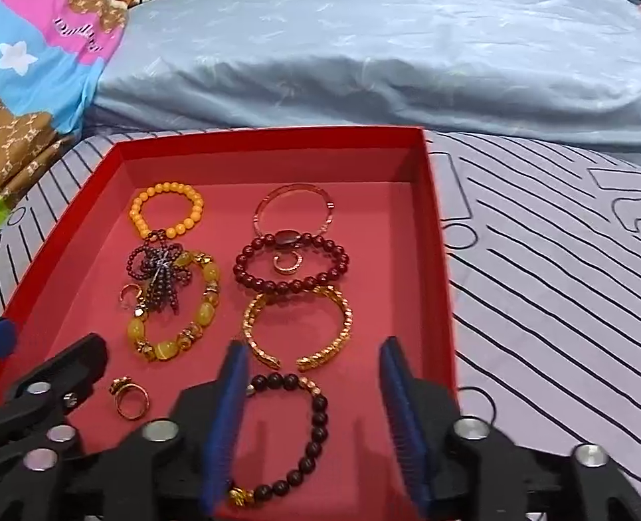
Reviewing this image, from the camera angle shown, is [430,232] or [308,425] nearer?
[308,425]

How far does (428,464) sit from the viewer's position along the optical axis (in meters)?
0.071

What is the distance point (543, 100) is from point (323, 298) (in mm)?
329

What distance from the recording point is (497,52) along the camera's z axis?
1.287 feet

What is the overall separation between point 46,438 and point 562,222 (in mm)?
306

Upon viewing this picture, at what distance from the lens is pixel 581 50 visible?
41.3 centimetres

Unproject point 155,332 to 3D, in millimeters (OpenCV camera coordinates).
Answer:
(-99, 43, 230)

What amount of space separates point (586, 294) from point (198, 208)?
0.272m

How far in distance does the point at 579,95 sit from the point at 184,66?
44.9 centimetres

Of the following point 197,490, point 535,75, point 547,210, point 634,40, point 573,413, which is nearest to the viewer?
point 197,490

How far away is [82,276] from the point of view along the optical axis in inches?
10.15

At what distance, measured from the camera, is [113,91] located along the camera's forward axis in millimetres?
448

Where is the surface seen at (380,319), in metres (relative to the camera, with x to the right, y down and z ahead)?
(0.033, 0.033, 0.223)

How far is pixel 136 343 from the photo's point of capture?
8.64 inches

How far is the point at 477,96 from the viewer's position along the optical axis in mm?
383

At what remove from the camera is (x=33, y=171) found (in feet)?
1.261

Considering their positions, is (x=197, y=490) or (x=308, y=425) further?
(x=308, y=425)

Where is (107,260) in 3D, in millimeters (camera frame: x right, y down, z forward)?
(-154, 0, 271)

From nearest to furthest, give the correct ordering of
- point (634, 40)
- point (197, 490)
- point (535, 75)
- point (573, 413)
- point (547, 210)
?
1. point (197, 490)
2. point (573, 413)
3. point (547, 210)
4. point (535, 75)
5. point (634, 40)

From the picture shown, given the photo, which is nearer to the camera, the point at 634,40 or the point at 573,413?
the point at 573,413

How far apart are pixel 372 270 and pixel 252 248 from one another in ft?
0.249

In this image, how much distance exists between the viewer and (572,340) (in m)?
0.198

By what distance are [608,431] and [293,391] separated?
0.168m
